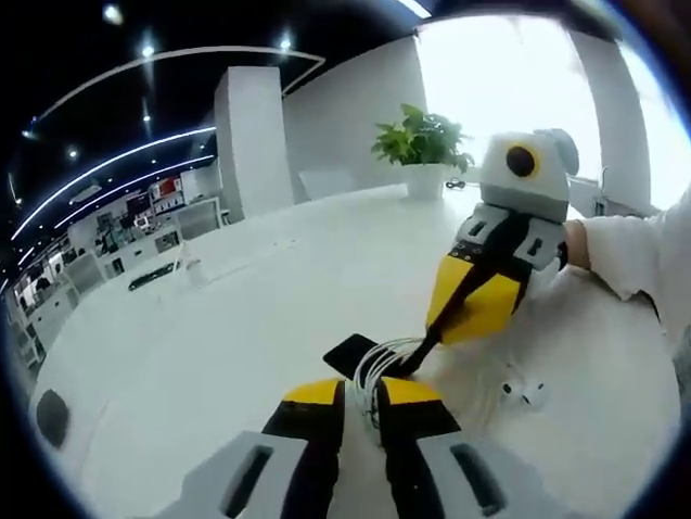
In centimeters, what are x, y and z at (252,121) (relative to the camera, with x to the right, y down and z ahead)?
(-109.2, -161.3, 215.4)

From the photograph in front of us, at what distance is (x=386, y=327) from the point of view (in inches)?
6.70

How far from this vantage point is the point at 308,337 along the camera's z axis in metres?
0.172

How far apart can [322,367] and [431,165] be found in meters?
0.727

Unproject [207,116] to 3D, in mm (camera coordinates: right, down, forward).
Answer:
(-2582, -2687, 3083)

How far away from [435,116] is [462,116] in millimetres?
1433

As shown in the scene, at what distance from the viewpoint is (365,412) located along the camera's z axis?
4.08 inches

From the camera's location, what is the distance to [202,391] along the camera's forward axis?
12.1 cm

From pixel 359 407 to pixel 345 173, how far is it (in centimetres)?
152.1

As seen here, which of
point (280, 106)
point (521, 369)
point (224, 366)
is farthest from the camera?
point (280, 106)

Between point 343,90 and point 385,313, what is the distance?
10.109ft

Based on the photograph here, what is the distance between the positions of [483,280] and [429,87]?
2.414m

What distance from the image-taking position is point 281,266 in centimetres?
32.5

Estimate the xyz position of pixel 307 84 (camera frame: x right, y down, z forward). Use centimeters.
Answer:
(-60.4, -265.3, 269.0)

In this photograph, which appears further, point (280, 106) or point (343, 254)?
point (280, 106)

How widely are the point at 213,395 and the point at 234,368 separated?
3.0cm

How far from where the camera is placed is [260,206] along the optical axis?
8.285ft

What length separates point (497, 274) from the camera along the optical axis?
103mm

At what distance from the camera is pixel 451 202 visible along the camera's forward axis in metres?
0.662

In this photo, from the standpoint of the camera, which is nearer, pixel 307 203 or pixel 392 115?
pixel 307 203

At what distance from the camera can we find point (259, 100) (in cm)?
211.7

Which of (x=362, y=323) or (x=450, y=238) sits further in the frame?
(x=450, y=238)

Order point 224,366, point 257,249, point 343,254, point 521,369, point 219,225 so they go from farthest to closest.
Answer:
point 219,225 > point 257,249 > point 343,254 > point 224,366 > point 521,369
